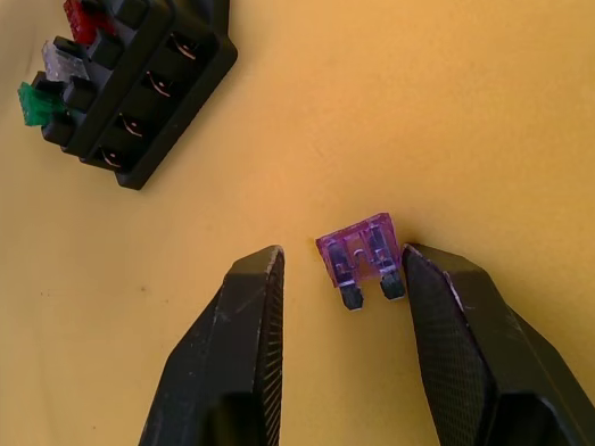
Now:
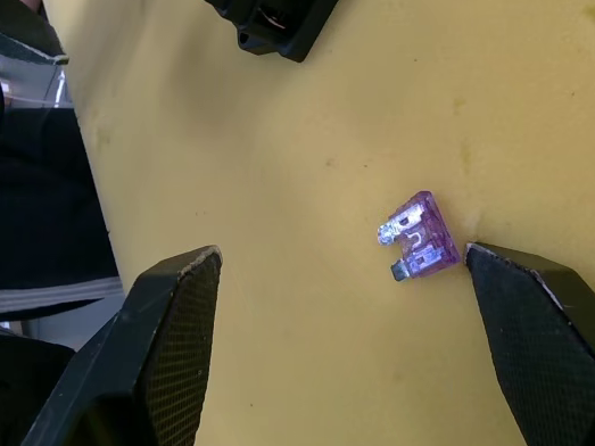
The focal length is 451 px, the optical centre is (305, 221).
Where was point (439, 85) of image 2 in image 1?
[223, 258]
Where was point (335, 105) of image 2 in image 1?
[155, 241]
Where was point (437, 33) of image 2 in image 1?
[228, 214]
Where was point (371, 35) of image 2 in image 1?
[187, 194]
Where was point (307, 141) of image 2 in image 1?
[132, 264]
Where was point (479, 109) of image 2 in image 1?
hidden
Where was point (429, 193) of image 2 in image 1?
moved
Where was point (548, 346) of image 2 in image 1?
on the gripper
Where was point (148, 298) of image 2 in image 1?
on the gripper
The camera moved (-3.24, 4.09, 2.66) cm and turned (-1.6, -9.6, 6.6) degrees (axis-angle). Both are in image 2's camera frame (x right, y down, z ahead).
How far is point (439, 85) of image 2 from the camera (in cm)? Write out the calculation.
Same point in image 1: (223, 258)
Lens distortion: small
Without the rotation = (223, 258) rotated by (1.6, 9.6, -6.6) degrees = (303, 250)
Shift in y = 250 − 85 = 165 px
Pixels from centre = 250 − 221 = 29 px
Depth = (focal length × move down − pixels from centre × move ahead) ÷ shift = (451 × 4.09 − 29 × 2.66) ÷ 165 = (1844.59 − 77.14) ÷ 165 = 1767.45 ÷ 165 = 10.7 cm
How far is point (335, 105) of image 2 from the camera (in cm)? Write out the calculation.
Same point in image 1: (155, 241)
Lens distortion: small
Without the rotation = (155, 241) rotated by (1.6, 9.6, -6.6) degrees = (238, 240)
Shift in y = 240 − 105 = 135 px
Pixels from centre = 240 − 221 = 19 px
Depth = (focal length × move down − pixels from centre × move ahead) ÷ shift = (451 × 4.09 − 19 × 2.66) ÷ 135 = (1844.59 − 50.54) ÷ 135 = 1794.05 ÷ 135 = 13.3 cm
